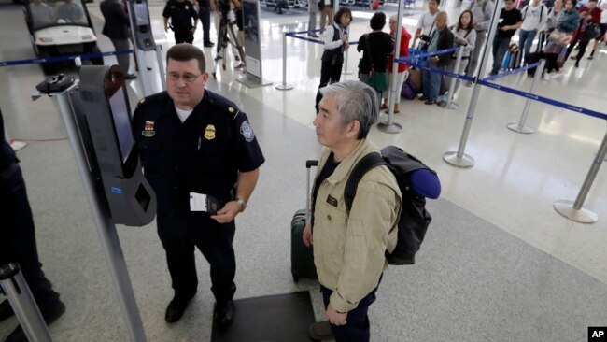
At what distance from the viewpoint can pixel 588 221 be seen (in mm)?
3295

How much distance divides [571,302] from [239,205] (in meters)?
2.38

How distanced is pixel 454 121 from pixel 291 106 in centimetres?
258

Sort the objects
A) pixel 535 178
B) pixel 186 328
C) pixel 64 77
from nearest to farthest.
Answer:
pixel 64 77 < pixel 186 328 < pixel 535 178

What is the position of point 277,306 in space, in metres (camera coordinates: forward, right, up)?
(2.40, -0.17, -0.90)

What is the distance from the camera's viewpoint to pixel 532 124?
18.0 ft

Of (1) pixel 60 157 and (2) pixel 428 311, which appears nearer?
(2) pixel 428 311

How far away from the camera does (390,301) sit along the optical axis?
2.46 meters

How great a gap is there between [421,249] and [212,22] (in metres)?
13.1

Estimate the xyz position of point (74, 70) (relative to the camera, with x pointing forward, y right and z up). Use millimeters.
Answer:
(7824, -4973, 2178)

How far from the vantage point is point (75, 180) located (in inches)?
148

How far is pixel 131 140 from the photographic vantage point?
49.2 inches

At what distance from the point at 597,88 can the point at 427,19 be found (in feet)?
13.7

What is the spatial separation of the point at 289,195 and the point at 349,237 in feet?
7.32

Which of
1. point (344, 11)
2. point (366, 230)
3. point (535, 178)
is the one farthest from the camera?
point (344, 11)

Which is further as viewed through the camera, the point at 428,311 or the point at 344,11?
the point at 344,11

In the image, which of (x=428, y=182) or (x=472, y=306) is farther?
(x=472, y=306)

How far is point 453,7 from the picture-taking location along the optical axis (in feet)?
66.3

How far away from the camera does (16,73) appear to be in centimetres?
726

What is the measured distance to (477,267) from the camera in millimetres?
2758

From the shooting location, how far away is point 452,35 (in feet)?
18.2

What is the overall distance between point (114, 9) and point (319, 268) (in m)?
6.59

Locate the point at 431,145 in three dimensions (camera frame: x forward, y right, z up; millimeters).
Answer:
(4781, 1702, 340)
